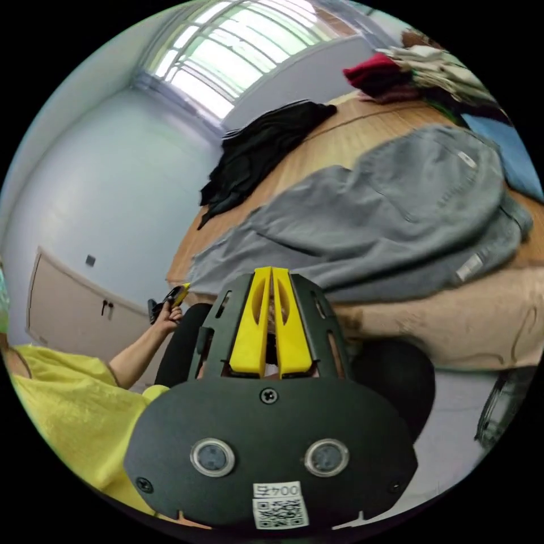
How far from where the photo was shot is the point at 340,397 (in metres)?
0.04

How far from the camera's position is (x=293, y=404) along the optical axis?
4.2 cm

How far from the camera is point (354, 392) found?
0.04 metres

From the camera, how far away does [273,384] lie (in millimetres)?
48

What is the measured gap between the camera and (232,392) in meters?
0.04

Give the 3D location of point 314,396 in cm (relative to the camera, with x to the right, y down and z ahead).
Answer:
(1.5, 4.2, 4.3)

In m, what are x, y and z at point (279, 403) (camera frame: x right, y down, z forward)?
(0.003, 0.043, 0.042)

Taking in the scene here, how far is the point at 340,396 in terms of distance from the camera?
0.04 meters

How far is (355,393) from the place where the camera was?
0.139 feet

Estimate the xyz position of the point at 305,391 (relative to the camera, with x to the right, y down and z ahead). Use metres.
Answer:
(0.012, 0.040, 0.045)

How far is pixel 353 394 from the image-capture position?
0.04m

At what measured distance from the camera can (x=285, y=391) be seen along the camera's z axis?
45 mm
